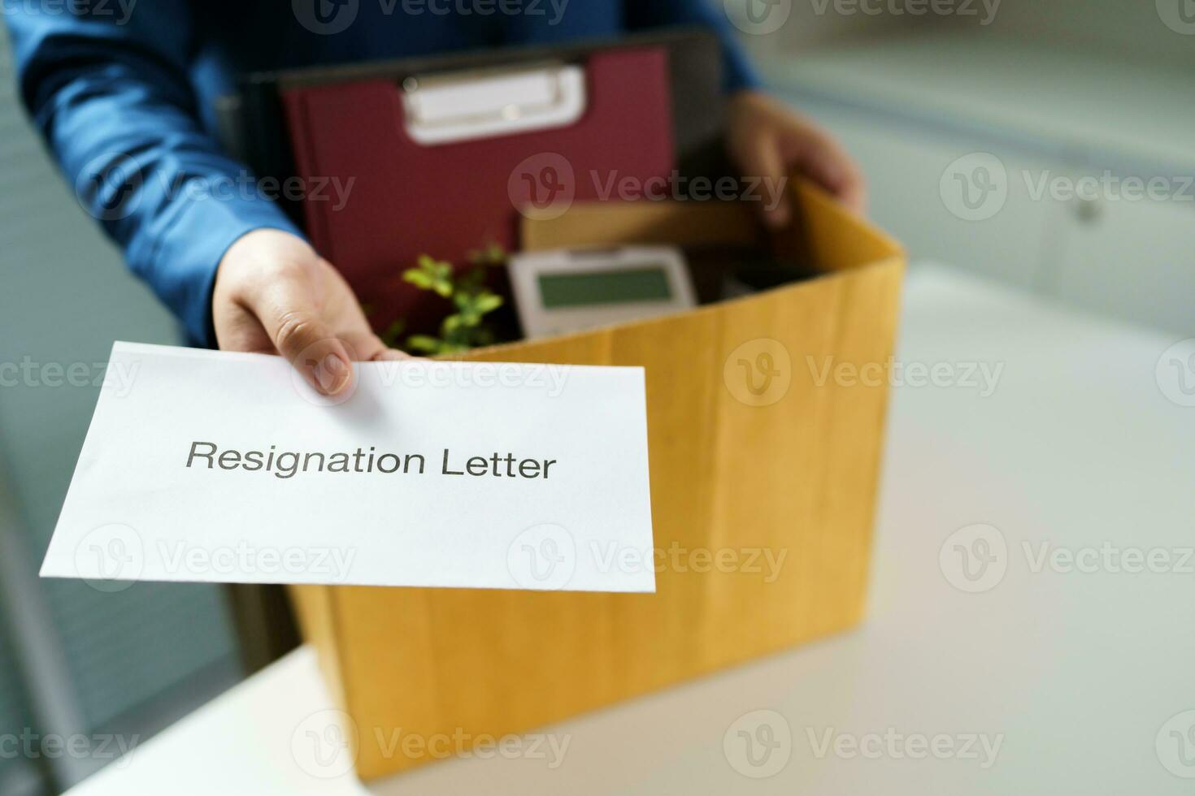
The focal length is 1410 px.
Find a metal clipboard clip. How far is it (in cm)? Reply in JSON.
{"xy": [491, 101], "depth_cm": 81.5}
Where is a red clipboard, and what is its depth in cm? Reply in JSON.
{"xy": [465, 168], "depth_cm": 81.4}
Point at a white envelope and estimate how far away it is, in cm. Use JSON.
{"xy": [362, 476], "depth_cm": 60.2}
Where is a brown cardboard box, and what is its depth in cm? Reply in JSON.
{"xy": [694, 501], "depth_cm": 74.1}
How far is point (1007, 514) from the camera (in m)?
0.912
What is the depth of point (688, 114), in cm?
89.0
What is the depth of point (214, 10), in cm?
88.4
